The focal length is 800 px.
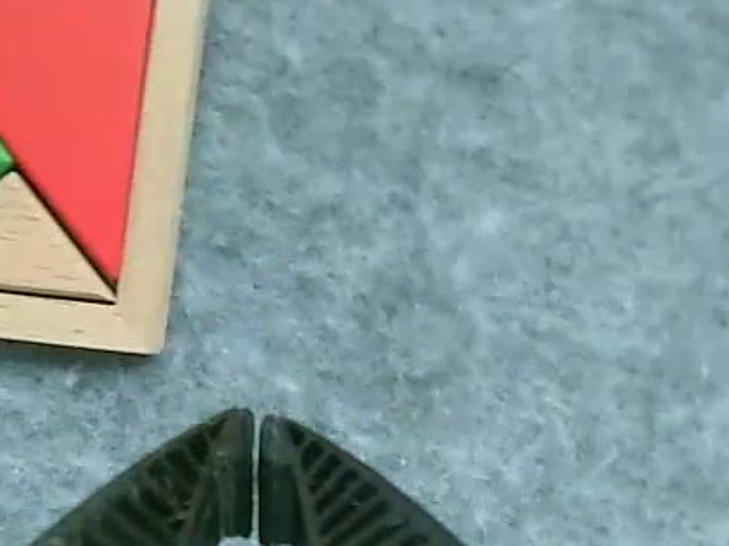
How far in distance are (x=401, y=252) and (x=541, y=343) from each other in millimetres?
36

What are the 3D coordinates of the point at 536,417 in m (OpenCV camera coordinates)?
(0.037, 0.031, 0.175)

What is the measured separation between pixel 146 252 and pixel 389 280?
52 mm

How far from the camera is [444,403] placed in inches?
6.84

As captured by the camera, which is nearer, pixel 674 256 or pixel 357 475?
pixel 357 475

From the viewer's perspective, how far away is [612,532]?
175 mm

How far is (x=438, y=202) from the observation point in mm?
175

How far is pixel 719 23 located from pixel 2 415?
0.177 metres

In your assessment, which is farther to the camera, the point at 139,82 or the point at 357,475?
the point at 139,82

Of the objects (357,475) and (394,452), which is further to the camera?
(394,452)

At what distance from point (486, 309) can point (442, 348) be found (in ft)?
0.042

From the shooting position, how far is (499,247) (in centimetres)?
17.6

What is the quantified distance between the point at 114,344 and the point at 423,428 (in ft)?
0.222

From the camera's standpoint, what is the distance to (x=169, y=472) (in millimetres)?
108

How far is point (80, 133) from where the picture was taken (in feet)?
0.534

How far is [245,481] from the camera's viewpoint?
11.6cm

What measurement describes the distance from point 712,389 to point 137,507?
0.130 meters

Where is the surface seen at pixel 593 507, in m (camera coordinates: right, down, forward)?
(0.049, 0.050, 0.175)

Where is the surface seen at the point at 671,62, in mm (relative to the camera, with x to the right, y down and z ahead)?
(66, -46, 180)

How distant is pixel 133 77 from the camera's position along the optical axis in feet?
0.538

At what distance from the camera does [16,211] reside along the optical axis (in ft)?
0.529
